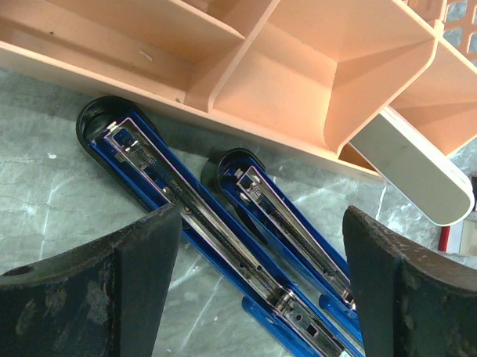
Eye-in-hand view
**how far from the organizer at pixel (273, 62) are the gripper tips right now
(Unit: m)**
The fingertips are 0.081m from the organizer at pixel (273, 62).

